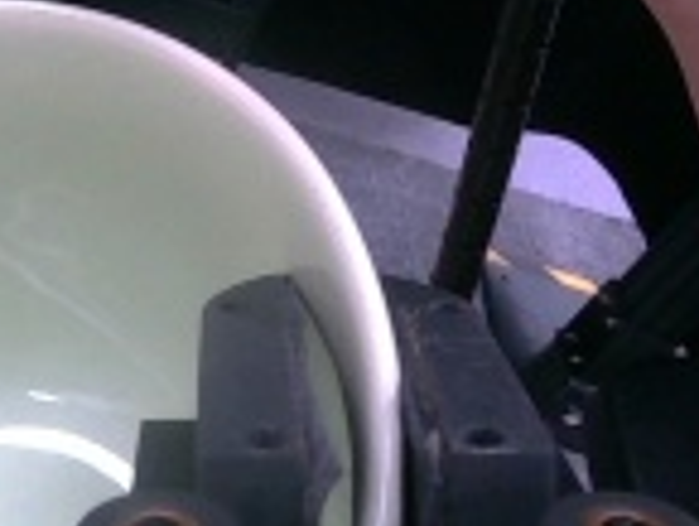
Can you tell me whether point (484, 509) or point (503, 74) is closer to the camera? Reply in plain English. -> Looking at point (484, 509) and point (503, 74), what sits nearer the lens is point (484, 509).
Determine whether point (7, 291) is positioned at a distance of less than 3 in from the camera. Reply YES or NO. -> NO
For point (412, 494) and point (547, 340), whose distance to the camera is larger? Reply in plain English. -> Of point (412, 494) and point (547, 340), the more remote from the camera is point (547, 340).
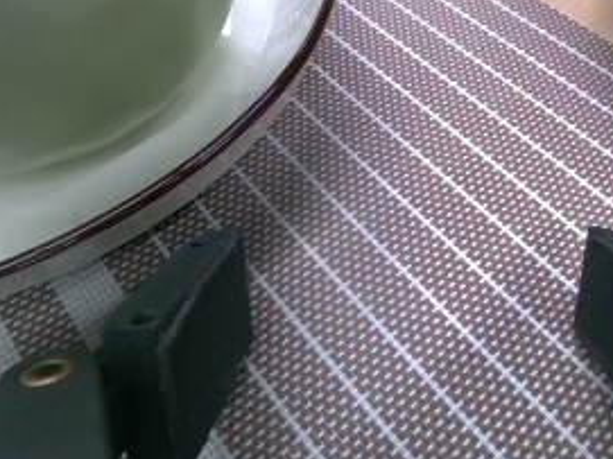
Determine whether point (143, 272) is positioned at a distance of less than 6 in from the camera. Reply YES or NO. -> YES
For point (148, 306) and point (96, 143), whose distance to the camera is larger? Reply in plain English. -> Of point (148, 306) and point (96, 143), the more remote from the camera is point (96, 143).
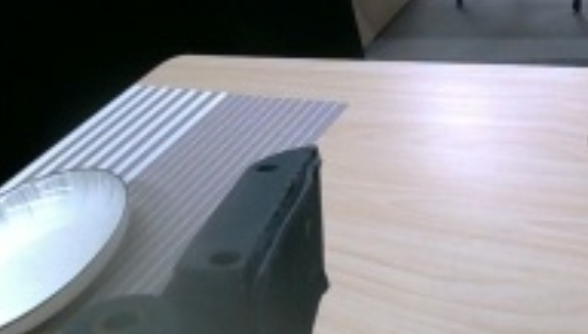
Determine whether point (323, 81) is positioned at a distance of less than 60 in from the camera. Reply YES or NO. -> YES
For point (378, 38) and point (316, 93), whose distance to the camera is larger? Reply in plain English. -> Of point (378, 38) and point (316, 93), the more remote from the camera is point (378, 38).
